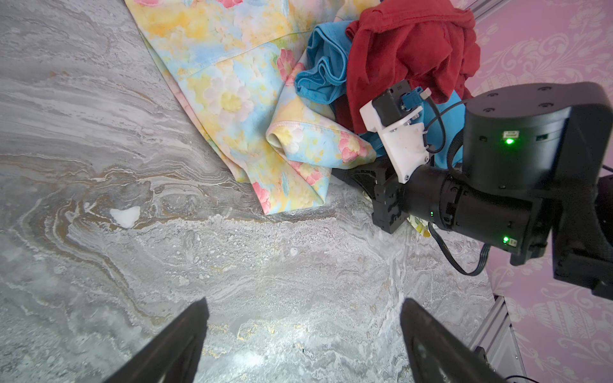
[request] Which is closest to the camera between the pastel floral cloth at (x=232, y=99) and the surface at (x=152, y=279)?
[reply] The surface at (x=152, y=279)
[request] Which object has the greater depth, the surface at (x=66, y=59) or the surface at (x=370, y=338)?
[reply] The surface at (x=370, y=338)
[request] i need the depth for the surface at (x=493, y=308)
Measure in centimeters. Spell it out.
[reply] Fifty-seven centimetres
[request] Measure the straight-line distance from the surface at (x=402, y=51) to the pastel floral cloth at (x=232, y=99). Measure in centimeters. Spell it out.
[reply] Twenty-one centimetres
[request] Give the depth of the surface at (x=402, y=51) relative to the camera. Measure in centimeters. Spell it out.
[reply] Twenty-five centimetres
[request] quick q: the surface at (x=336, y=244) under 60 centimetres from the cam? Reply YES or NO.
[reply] YES
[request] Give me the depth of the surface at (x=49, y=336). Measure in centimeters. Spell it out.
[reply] Sixteen centimetres
